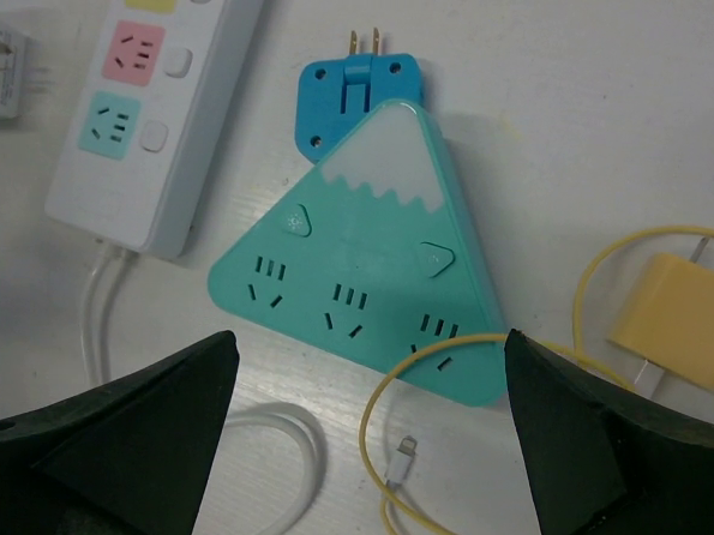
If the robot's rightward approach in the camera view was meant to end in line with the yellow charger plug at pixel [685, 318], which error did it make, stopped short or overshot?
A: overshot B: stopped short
B
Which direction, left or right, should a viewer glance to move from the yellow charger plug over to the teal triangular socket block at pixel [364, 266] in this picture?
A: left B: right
A
